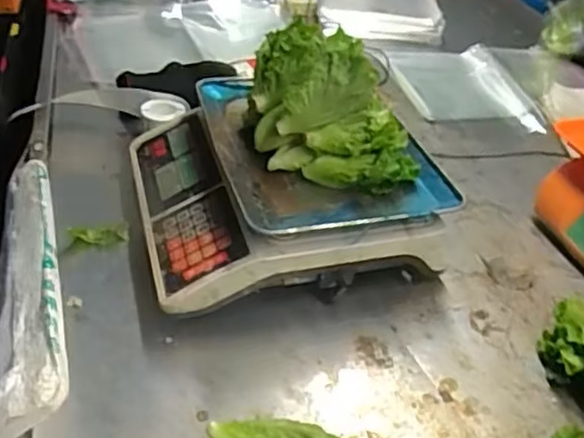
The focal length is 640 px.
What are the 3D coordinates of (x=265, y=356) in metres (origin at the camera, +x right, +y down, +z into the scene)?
(-0.026, 0.137, 0.643)

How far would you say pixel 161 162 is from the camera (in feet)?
2.62

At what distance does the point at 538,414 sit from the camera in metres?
0.60

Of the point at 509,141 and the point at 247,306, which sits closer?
the point at 247,306

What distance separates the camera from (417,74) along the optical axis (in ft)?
3.81

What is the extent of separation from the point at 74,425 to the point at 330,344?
9.81 inches

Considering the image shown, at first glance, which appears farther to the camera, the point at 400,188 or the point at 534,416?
the point at 400,188

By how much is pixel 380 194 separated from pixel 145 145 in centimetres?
32.3

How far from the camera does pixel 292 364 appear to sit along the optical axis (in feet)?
2.08

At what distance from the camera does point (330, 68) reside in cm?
65.1

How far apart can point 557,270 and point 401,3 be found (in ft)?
2.67

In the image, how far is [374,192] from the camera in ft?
2.25

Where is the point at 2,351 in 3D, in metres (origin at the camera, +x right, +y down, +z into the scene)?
(-0.247, 0.113, 0.560)

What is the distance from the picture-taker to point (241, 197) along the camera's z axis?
26.18 inches

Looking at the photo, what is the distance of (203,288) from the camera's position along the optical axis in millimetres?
628

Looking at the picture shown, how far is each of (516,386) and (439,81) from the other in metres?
0.67

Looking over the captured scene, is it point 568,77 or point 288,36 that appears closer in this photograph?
point 288,36

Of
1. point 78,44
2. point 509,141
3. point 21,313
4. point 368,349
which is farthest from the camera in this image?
point 78,44

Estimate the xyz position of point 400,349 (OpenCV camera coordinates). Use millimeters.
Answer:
(110, 132, 649)

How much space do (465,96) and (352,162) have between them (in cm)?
55.7

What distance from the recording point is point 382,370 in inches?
24.63

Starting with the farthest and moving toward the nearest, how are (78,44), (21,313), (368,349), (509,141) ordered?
(78,44), (509,141), (368,349), (21,313)

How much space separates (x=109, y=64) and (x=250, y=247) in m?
0.69
